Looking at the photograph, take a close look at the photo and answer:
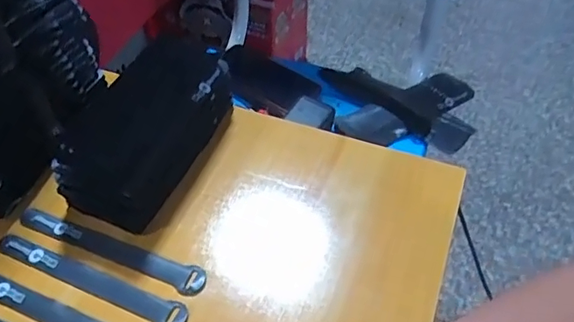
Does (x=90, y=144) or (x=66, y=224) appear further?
(x=90, y=144)

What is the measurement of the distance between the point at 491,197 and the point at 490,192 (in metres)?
0.02

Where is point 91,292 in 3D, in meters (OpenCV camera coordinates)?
(-0.176, 0.118, 0.467)

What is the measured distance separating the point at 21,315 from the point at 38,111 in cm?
21.7

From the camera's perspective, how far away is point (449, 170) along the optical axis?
57.9 cm

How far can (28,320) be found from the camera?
449 mm

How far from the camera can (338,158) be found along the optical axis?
58.3 cm

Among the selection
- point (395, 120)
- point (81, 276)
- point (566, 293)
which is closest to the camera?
point (566, 293)

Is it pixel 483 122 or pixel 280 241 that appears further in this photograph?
pixel 483 122

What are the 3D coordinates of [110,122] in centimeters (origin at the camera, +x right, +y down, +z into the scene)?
(-22.4, -4.9, 64.8)

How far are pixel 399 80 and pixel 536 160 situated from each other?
52.8 cm

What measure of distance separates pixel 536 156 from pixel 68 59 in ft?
4.45

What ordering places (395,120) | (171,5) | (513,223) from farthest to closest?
(171,5) > (513,223) > (395,120)

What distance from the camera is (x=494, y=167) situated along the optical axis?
4.689 feet

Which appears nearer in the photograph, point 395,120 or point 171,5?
point 395,120

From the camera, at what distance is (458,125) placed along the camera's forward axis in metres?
0.77

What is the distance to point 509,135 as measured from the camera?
5.231ft

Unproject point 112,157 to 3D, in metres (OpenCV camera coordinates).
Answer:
(-0.224, -0.005, 0.655)

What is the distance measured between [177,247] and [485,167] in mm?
1126

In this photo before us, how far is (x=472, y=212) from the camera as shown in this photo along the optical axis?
1260 millimetres

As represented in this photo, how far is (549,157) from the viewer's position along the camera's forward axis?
1.54 meters

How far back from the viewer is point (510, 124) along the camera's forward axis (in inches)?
65.48

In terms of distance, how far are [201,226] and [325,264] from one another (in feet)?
0.42
